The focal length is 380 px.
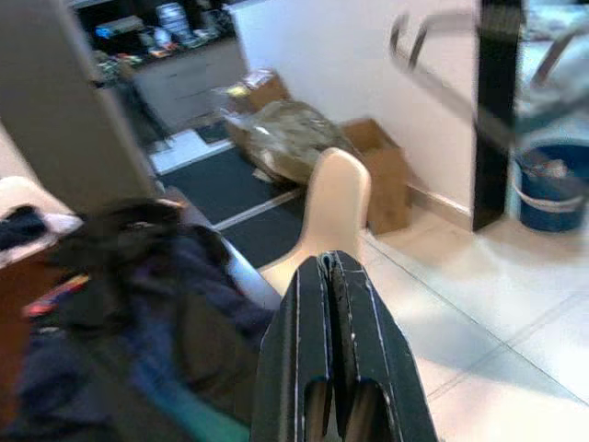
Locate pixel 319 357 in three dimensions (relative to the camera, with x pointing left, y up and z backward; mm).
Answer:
(-4, -26, -70)

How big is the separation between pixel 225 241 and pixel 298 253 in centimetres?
44.0

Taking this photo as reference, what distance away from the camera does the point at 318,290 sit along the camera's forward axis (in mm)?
86

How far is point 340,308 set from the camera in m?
0.08

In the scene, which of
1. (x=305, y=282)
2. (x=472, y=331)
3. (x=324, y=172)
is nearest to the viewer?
(x=305, y=282)

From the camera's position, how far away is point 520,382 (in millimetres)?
975

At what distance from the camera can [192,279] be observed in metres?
0.43

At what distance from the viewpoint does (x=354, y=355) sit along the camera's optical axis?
0.233 ft

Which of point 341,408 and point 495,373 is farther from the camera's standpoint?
point 495,373

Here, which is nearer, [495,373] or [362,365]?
[362,365]

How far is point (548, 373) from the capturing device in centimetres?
97.9

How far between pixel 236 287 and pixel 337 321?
17.06 inches

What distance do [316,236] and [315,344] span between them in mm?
836

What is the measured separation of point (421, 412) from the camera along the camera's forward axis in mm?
66

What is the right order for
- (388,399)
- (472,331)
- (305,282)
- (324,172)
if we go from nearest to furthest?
(388,399) → (305,282) → (324,172) → (472,331)

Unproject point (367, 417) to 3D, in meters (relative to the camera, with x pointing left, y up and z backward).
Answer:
(-0.013, -0.035, -0.067)

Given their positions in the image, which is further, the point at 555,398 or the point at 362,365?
the point at 555,398

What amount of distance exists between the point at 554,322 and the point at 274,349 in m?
1.28

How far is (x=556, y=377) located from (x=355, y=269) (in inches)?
45.56

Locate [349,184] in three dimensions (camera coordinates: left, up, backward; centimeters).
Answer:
(-10.7, 7.4, -78.7)

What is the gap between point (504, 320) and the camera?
44.00 inches

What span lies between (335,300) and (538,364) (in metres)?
1.17

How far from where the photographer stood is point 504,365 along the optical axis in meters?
1.02
